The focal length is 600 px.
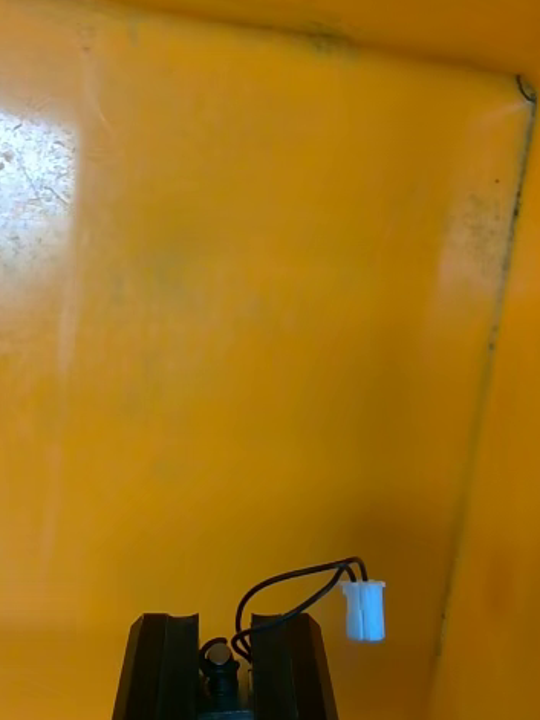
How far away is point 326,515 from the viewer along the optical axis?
22.5cm

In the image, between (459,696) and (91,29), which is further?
(459,696)

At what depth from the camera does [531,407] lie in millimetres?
205

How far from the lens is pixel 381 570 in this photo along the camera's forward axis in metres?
0.232

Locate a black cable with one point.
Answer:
(291, 587)

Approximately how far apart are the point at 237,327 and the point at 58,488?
0.084 metres

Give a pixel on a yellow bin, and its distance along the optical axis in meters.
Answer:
(187, 260), 0.205 meters

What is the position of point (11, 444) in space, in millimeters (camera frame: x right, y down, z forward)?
(-89, 29, 203)

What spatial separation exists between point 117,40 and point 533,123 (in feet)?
0.486

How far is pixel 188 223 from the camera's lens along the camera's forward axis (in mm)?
203

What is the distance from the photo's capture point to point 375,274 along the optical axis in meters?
0.217

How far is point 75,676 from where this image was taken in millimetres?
217

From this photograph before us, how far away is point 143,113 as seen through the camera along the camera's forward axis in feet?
0.645

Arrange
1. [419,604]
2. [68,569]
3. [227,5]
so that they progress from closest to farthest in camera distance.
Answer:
[227,5] → [68,569] → [419,604]

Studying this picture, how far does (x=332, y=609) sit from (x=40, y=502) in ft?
0.379

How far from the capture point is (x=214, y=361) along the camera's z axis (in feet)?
0.692

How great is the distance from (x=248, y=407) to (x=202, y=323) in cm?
3.4

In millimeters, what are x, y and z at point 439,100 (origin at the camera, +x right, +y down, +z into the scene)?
(60, -92, 213)

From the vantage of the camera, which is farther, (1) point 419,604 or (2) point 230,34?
(1) point 419,604
